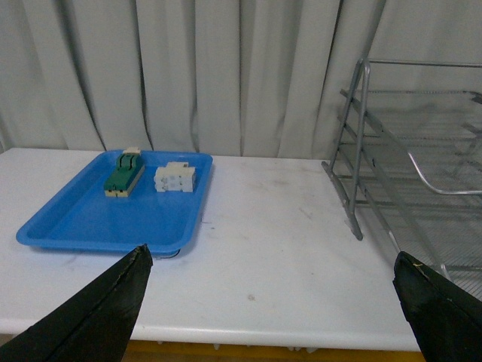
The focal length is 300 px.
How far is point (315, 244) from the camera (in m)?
0.487
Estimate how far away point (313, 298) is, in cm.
39.8
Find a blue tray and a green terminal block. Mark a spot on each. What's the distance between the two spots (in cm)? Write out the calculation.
Blue tray: pixel (80, 219), depth ≈ 53.2 cm
Green terminal block: pixel (119, 185), depth ≈ 58.2 cm
Difference across the image ≈ 7.8 cm
Depth difference = 58.2 - 53.2 = 5.0 cm
Distance = sqrt(difference across the image^2 + depth difference^2) = sqrt(7.8^2 + 5.0^2) = 9.3 cm
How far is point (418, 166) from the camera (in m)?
0.352
